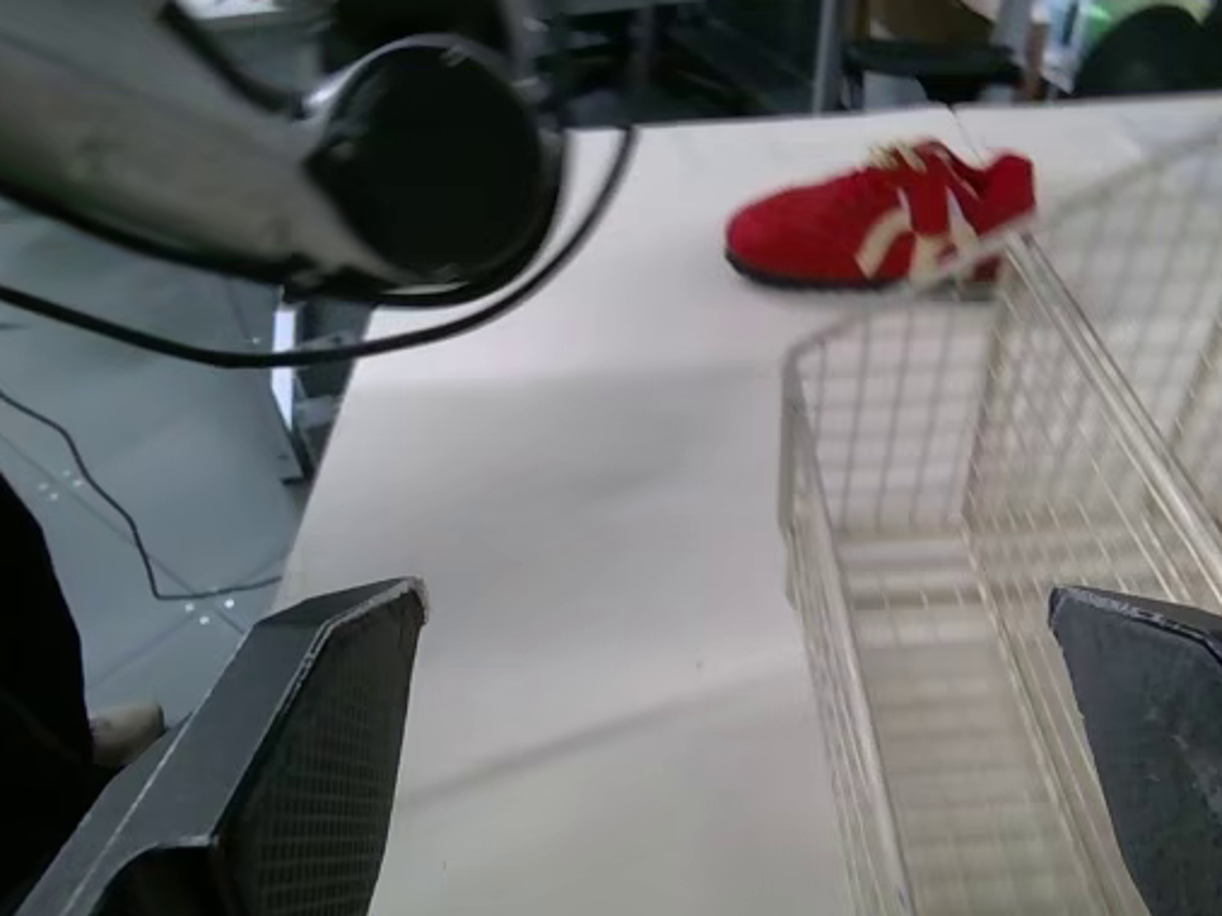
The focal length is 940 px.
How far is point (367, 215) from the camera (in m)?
0.255
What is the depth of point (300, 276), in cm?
26.2
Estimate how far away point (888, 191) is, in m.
0.474
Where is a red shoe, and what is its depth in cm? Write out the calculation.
Position in the image: (883, 222)
Opposite edges: (726, 243), (1033, 191)
Size in pixels = sqrt((1033 - 726)**2 + (243 - 191)**2) = 311 px
Real size ~ 15.8 cm
Depth = focal length * real size / size in pixels = 940 * 15.8 / 311 = 47.8 cm
